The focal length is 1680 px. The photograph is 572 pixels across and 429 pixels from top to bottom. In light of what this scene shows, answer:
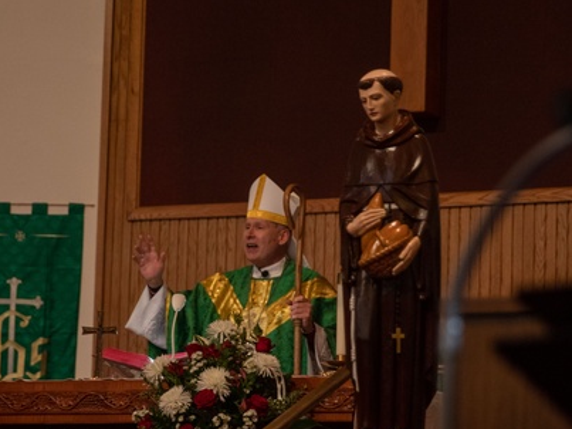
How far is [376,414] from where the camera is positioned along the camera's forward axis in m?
5.15

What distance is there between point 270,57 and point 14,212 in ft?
5.22

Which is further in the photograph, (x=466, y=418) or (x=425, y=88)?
(x=425, y=88)

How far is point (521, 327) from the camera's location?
3.07 meters

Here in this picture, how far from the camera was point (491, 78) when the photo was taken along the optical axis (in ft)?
27.8

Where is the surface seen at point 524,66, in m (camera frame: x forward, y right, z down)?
(8.43, 1.19, -0.74)

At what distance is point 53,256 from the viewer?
349 inches

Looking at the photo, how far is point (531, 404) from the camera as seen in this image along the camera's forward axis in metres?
3.25

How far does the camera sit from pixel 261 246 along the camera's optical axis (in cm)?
781

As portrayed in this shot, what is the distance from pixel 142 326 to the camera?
26.7 feet

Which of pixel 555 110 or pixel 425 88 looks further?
pixel 425 88

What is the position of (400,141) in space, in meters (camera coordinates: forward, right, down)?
(5.40, 0.37, -0.23)

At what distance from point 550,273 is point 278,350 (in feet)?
4.54

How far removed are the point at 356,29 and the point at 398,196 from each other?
142 inches

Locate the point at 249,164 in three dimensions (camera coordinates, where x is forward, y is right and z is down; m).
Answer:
(8.89, -0.20, -0.27)

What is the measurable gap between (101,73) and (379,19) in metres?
1.54

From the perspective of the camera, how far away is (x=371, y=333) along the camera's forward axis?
5.17m

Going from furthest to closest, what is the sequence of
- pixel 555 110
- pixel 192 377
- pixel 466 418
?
pixel 192 377
pixel 466 418
pixel 555 110

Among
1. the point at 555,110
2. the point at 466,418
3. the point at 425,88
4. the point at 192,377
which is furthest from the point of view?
the point at 425,88

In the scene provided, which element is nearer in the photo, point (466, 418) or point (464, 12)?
point (466, 418)

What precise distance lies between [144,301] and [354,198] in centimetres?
305

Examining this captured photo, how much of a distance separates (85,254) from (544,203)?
2.45m

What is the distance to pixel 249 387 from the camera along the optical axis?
6219mm
